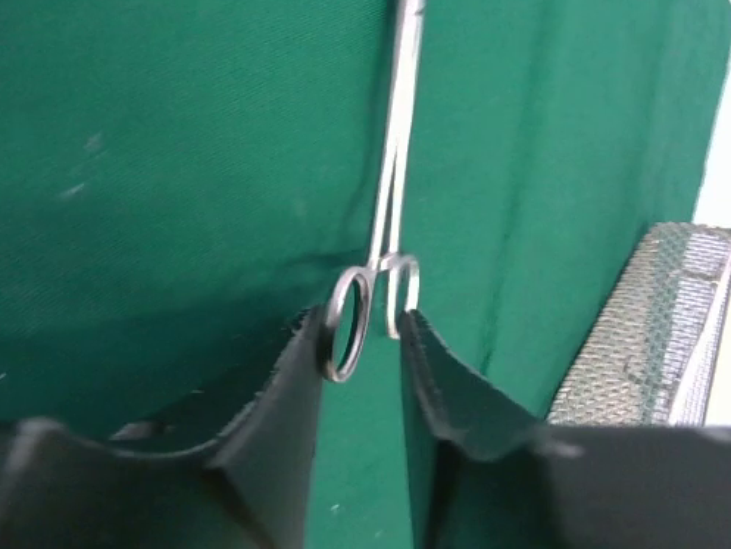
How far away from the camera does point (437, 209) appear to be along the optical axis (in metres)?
0.20

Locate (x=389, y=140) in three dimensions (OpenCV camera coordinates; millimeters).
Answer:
(7, -38, 163)

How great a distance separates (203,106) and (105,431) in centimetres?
6.8

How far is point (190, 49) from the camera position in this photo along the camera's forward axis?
0.364 feet

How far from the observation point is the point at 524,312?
28.5 cm

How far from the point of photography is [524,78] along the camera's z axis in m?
0.22

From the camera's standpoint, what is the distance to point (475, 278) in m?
0.23

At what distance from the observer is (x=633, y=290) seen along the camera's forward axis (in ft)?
1.31

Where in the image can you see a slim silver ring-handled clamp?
(400, 114)

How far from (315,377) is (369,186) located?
0.06 metres

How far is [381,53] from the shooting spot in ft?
0.51

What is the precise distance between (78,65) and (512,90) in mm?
166

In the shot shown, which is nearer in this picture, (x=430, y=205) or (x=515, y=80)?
(x=430, y=205)

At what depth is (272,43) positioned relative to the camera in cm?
12.5

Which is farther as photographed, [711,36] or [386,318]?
[711,36]

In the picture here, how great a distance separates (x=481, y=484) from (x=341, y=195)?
11.8 cm

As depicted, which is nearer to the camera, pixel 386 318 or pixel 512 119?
pixel 386 318

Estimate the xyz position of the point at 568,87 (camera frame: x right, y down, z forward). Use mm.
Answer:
(94, -87, 262)
